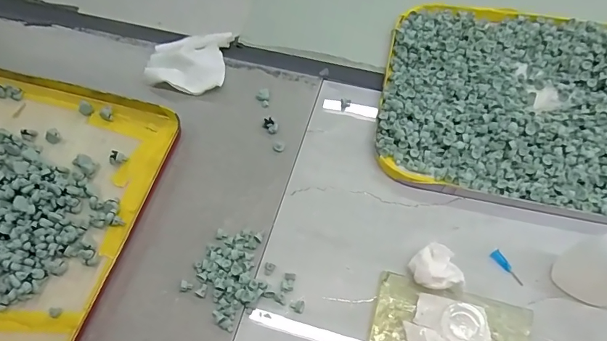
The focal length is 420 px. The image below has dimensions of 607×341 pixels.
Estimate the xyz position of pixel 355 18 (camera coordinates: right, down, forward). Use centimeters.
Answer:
(6.4, -18.5, 54.0)

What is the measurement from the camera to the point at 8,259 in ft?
1.01

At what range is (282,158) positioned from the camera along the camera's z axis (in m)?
0.37

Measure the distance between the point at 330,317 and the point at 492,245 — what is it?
13.6 centimetres

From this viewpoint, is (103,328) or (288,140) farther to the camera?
(288,140)

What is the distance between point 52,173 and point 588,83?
0.47m

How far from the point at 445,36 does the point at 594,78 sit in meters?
0.13

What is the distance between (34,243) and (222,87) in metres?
0.21

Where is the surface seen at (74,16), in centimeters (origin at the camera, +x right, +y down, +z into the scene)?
(-24.7, -16.4, 46.2)

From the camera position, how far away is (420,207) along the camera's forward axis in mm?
340

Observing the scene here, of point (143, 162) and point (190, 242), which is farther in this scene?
point (143, 162)

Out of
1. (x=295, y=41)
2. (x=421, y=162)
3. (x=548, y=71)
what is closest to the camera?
(x=421, y=162)

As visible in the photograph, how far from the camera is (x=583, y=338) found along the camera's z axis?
11.42 inches

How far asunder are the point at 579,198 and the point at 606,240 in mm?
66

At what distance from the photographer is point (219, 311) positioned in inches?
11.71

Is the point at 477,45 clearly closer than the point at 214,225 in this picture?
No

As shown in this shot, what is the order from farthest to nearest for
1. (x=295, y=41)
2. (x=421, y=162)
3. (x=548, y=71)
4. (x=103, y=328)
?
(x=295, y=41)
(x=548, y=71)
(x=421, y=162)
(x=103, y=328)

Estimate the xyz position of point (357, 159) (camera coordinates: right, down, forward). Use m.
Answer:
(0.046, -0.008, 0.368)

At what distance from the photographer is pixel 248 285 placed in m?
0.30

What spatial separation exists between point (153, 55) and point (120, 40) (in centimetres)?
4.6

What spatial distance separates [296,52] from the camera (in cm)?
42.9

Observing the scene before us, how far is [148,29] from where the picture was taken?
45.9cm

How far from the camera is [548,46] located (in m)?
0.41
